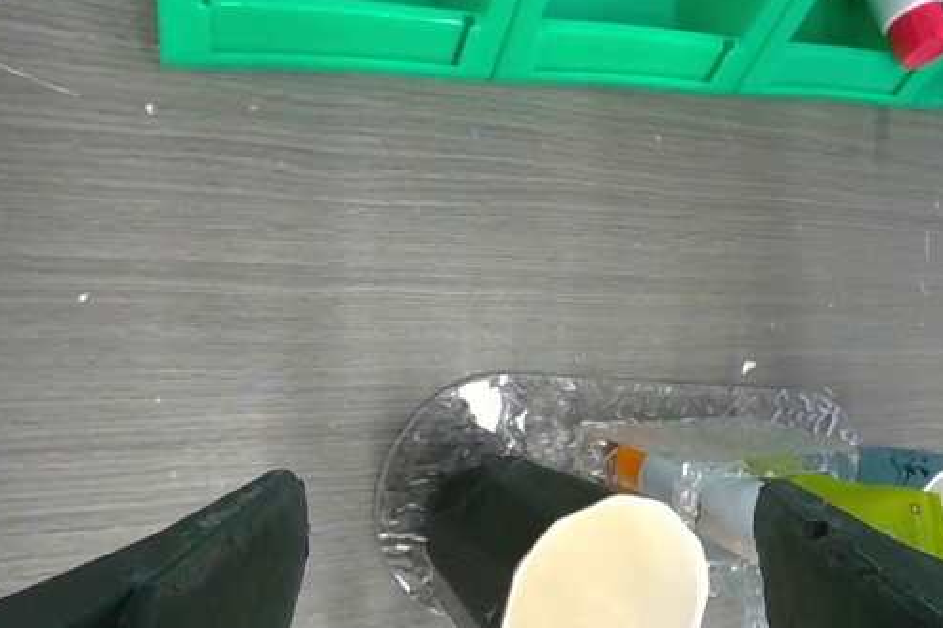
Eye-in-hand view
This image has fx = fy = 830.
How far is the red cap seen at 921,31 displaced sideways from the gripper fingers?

right by 7.0 inches

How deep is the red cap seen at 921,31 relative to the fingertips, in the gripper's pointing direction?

~11.3 inches

